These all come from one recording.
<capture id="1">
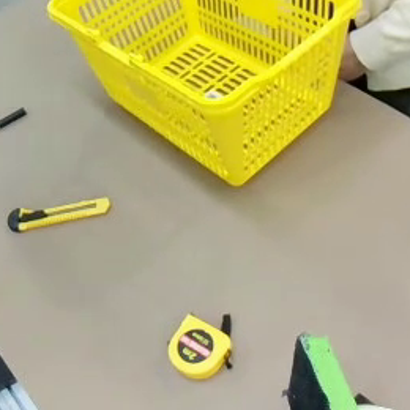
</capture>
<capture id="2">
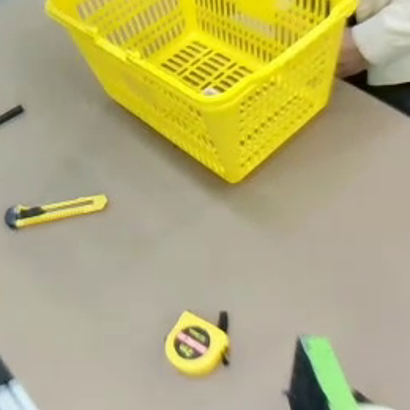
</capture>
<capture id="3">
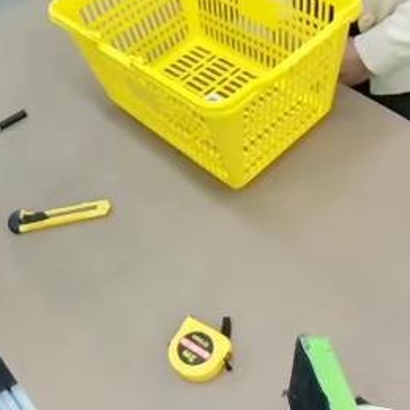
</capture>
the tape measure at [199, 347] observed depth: 22.6 inches.
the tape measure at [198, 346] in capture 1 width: 2.6 inches.
